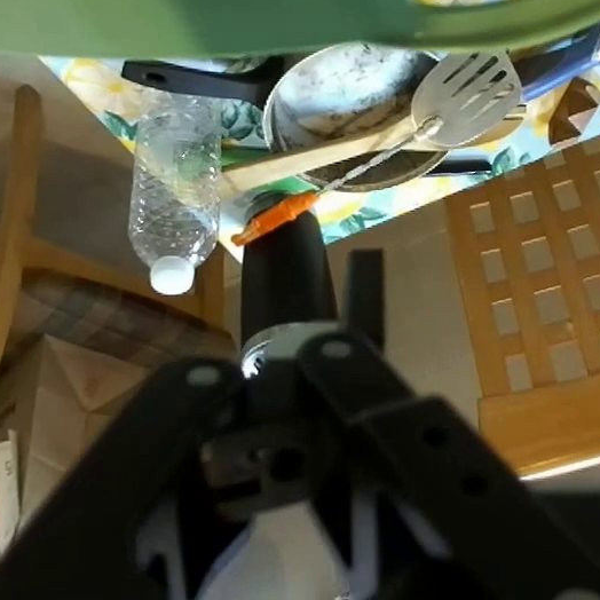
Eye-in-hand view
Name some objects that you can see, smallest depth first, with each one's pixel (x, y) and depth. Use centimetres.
clear plastic bottle: [173, 221], 64.2 cm
slotted spatula: [454, 78], 65.5 cm
slotted spatula: [462, 97], 65.9 cm
frying pan: [338, 91], 70.7 cm
wooden spoon: [236, 180], 71.2 cm

